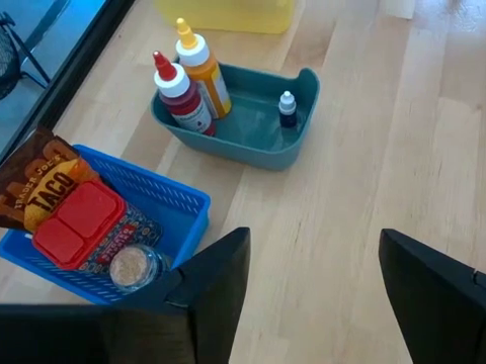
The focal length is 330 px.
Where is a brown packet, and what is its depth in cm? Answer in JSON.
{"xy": [43, 171], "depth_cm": 25.1}
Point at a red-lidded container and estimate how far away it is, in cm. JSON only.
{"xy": [96, 223], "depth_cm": 24.9}
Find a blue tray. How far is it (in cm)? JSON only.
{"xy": [169, 201], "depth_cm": 32.4}
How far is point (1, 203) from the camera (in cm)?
23.4
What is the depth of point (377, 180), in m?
0.34
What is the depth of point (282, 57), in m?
0.41
